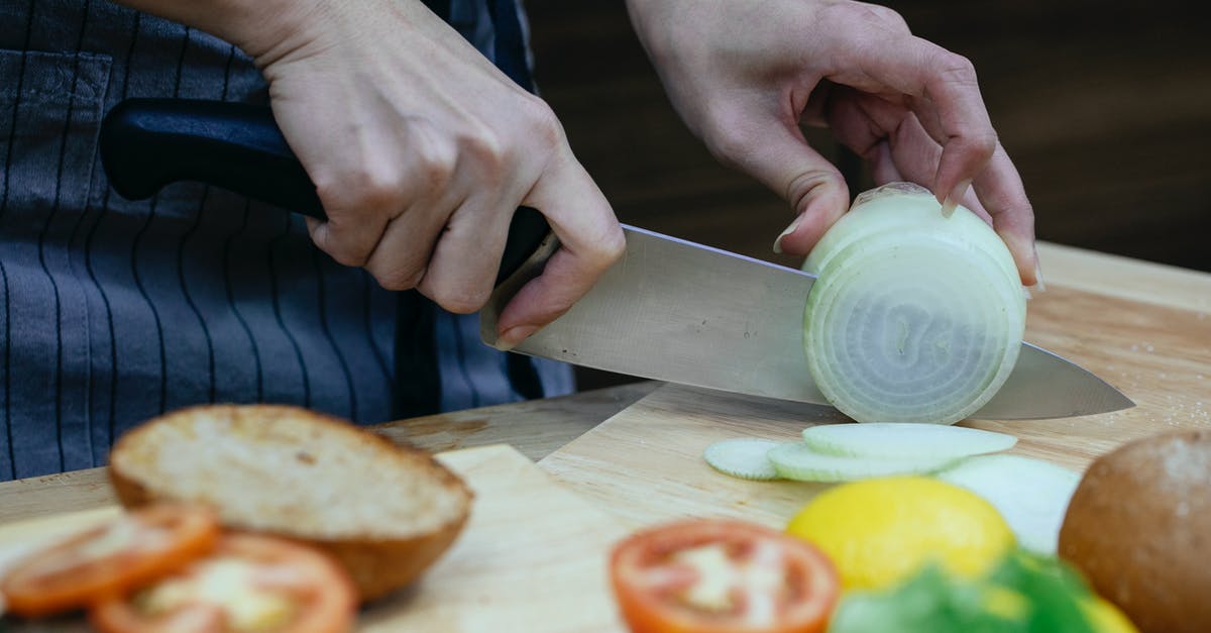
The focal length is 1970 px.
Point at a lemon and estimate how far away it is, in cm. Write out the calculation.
Location: (902, 530)
Edge pixels: (788, 525), (1011, 532)
Size in the image = √((1011 - 788)² + (532 - 525)²) = 223 px
Actual size ≈ 5.9 cm
Depth = focal length · actual size / size in the image = 1970 · 5.9 / 223 = 52.1 cm
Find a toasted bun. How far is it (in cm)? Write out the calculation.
Location: (302, 486)
Edge pixels: (123, 438), (461, 525)
Size in the image = √((461 - 123)² + (525 - 438)²) = 349 px
Actual size ≈ 8.9 cm
Depth = focal length · actual size / size in the image = 1970 · 8.9 / 349 = 50.2 cm
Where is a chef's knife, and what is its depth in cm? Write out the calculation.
Location: (624, 303)
Edge pixels: (108, 136), (1132, 405)
Size in the image = √((1132 - 108)² + (405 - 136)²) = 1059 px
Actual size ≈ 38.8 cm
Depth = focal length · actual size / size in the image = 1970 · 38.8 / 1059 = 72.2 cm
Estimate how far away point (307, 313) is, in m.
0.797
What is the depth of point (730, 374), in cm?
73.7
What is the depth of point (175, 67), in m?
0.737
